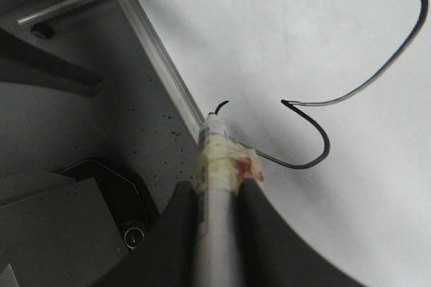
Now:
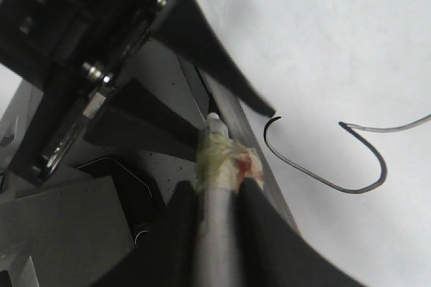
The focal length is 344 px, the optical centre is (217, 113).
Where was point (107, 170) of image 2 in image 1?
[90, 172]
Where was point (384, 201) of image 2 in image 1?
[329, 173]
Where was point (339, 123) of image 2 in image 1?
[282, 101]
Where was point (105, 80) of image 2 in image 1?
moved
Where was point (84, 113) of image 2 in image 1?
moved
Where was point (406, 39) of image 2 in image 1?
[334, 12]
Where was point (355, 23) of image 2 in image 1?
[286, 0]
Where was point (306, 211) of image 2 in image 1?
hidden
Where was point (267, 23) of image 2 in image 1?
[205, 8]
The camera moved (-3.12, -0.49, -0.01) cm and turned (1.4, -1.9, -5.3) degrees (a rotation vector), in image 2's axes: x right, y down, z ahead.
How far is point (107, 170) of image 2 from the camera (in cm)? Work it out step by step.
Same point in image 1: (90, 172)
Lens distortion: small
Without the rotation = (90, 172) rotated by (-1.4, 1.9, 5.3) degrees = (97, 169)
Parallax in x = 97 - 107 = -10 px
Pixels from centre = 97 - 217 = -120 px
Depth = (focal length * move right - pixels from centre * move ahead) / parallax = (344 * (-3.12) - (-120) * (-0.01)) / (-10) = (-1073.28 - 1.2) / (-10) = -1074.48 / (-10) = 107.4 cm
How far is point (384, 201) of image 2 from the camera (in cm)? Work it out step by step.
Same point in image 1: (329, 173)
Lens distortion: small
Without the rotation = (329, 173) rotated by (-1.4, 1.9, 5.3) degrees = (336, 193)
Parallax in x = 336 - 384 = -48 px
Pixels from centre = 336 - 217 = 119 px
Depth = (focal length * move right - pixels from centre * move ahead) / parallax = (344 * (-3.12) - 119 * (-0.01)) / (-48) = (-1073.28 - (-1.19)) / (-48) = -1072.09 / (-48) = 22.3 cm
